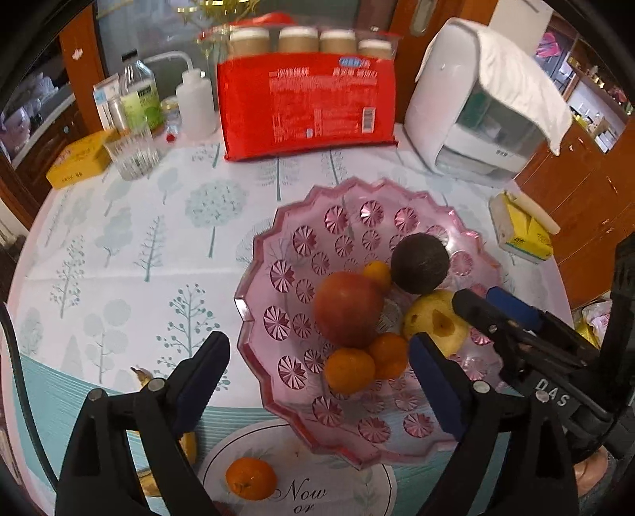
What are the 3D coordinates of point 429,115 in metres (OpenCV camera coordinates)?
(0.192, -0.261, 0.321)

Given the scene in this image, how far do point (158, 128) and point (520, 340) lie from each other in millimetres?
575

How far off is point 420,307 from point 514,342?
0.12m

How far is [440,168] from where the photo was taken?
376mm

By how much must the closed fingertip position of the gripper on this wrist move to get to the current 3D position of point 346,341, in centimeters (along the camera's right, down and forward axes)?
(2.6, 2.6, 6.6)

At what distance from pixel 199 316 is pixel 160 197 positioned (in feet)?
0.64

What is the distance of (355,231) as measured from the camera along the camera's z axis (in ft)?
0.87

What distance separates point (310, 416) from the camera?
15.4cm

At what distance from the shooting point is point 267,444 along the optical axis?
184 mm

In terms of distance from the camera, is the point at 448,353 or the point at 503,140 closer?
the point at 448,353

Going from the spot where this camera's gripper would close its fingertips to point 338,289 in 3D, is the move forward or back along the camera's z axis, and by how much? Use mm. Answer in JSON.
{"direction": "forward", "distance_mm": 68}

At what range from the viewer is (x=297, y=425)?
14.1 cm

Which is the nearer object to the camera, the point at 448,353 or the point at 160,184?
the point at 448,353

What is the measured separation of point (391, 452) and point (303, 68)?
42.3 cm

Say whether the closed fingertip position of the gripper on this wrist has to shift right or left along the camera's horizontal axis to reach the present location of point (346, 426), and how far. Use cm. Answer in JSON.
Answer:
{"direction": "right", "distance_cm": 2.4}

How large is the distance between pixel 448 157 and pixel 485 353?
325 mm

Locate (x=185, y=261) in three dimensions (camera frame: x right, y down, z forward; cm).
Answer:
(-15.1, -0.9, 25.5)

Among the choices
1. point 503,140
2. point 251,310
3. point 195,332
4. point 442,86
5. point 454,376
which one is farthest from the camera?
point 503,140

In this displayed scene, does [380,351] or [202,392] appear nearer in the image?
[202,392]

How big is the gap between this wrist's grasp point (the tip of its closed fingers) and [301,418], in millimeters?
71

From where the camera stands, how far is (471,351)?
0.693 ft

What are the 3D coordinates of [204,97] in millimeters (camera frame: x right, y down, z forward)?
(-184, -283, 296)

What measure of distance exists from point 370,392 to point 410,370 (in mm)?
53

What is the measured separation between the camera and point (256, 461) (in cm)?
15.9

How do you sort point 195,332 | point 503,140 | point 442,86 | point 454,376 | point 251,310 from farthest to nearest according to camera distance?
point 503,140
point 442,86
point 195,332
point 251,310
point 454,376

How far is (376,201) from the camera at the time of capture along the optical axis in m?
0.26

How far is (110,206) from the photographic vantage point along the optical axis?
274 millimetres
